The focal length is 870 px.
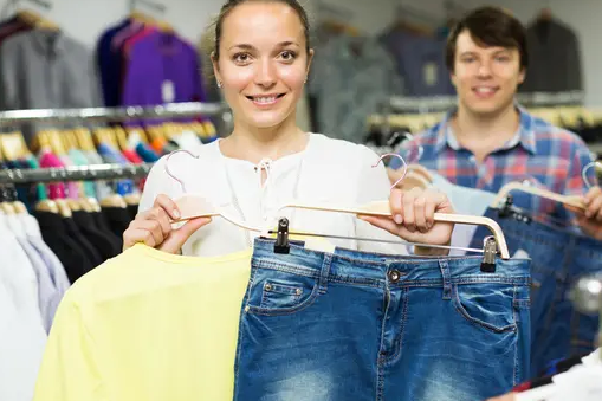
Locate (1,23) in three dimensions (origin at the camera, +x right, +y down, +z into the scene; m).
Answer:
(-1.47, -0.87, 4.29)

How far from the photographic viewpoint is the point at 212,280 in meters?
1.43

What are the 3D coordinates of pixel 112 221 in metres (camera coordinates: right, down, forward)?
(-0.47, 0.05, 2.18)

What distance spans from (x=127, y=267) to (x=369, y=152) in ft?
1.77

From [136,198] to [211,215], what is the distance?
0.81 m

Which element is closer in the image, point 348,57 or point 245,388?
point 245,388

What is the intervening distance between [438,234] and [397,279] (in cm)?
14

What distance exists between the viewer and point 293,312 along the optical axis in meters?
1.40

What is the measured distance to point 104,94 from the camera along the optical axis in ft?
14.9

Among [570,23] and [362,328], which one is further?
[570,23]

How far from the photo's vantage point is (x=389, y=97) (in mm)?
5243

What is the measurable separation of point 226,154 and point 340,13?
407 cm

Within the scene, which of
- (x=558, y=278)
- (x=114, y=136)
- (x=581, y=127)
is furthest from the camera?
(x=581, y=127)

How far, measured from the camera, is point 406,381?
4.75ft

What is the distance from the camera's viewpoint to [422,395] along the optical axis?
1.44 m

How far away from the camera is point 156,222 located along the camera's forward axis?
1.50 meters

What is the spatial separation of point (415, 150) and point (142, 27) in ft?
8.53

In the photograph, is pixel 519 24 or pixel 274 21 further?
pixel 519 24

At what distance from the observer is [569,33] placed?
16.7 ft

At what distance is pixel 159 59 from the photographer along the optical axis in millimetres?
4622

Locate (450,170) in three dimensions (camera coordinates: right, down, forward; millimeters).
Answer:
(410, -81, 2405)

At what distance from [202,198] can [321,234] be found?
0.23m

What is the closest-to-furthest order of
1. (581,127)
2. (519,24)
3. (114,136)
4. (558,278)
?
(558,278) < (519,24) < (114,136) < (581,127)
